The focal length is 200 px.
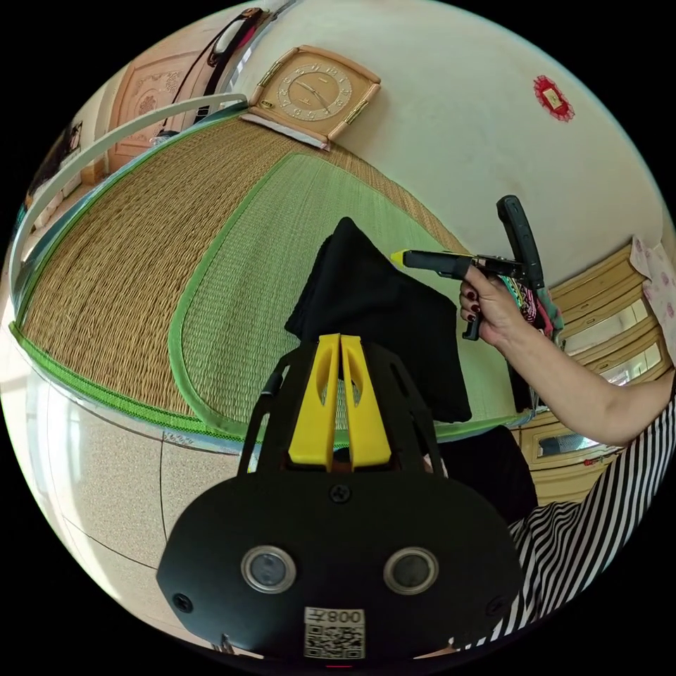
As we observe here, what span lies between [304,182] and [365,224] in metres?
0.22

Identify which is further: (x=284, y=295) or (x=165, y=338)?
(x=284, y=295)

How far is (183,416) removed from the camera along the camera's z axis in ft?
0.58

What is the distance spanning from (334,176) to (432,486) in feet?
2.67

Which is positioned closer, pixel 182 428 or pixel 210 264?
pixel 182 428

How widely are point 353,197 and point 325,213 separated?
208 mm

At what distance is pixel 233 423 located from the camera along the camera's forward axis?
0.20 m

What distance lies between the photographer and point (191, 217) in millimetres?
244

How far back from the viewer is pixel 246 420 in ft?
0.71

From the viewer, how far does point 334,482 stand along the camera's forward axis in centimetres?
5.1

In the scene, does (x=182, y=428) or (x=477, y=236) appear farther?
(x=477, y=236)

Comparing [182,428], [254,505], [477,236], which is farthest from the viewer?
[477,236]

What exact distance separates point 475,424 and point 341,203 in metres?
0.81

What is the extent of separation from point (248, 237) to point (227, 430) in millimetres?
310

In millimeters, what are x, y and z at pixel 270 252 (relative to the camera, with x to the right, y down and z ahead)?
(-127, -166, 316)

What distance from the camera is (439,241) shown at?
885 mm

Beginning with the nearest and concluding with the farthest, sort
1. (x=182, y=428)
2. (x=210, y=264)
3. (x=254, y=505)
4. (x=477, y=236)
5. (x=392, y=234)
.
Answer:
(x=254, y=505) → (x=182, y=428) → (x=210, y=264) → (x=392, y=234) → (x=477, y=236)

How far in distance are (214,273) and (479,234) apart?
1.58 metres

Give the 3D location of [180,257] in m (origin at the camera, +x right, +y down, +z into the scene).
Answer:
(-0.244, -0.134, 0.222)

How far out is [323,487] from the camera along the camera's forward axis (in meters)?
0.05

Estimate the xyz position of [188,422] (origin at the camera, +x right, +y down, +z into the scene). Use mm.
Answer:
(-177, 87, 177)

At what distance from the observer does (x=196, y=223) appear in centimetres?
24.7

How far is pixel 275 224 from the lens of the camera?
1.125ft
